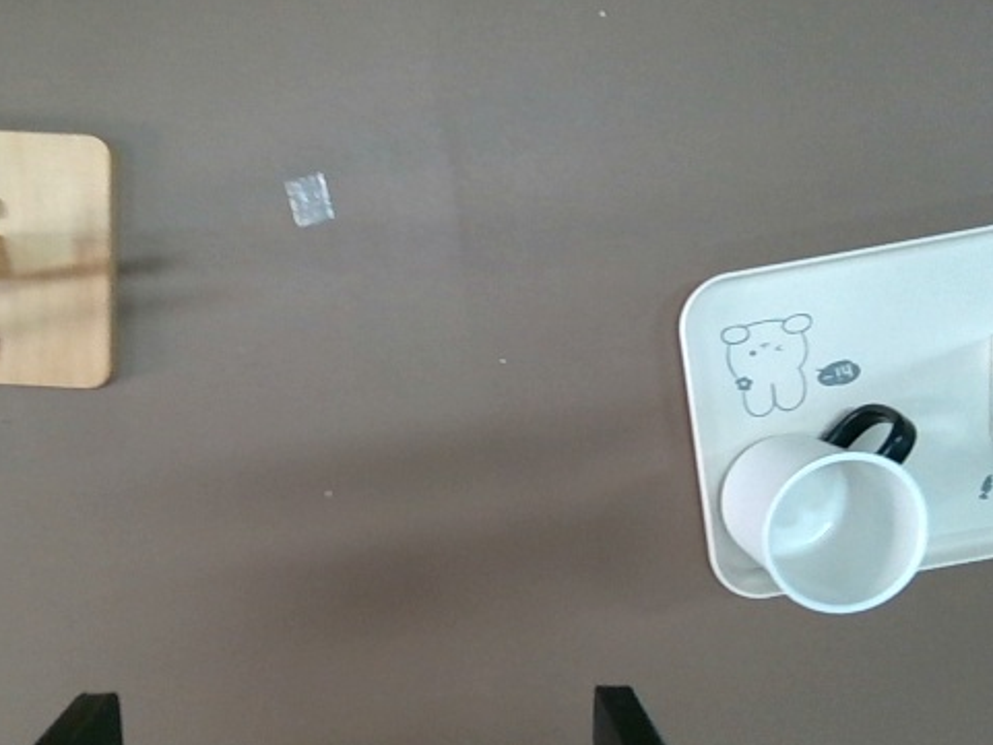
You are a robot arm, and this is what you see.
How much do I need to move up or down, in my own frame, to center the gripper on the tray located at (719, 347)? up: 68 mm
Forward distance along the gripper's axis, fingertips to the tray? 368 mm
How far do I need to slide sideways to line up with the tray? right: 211 mm
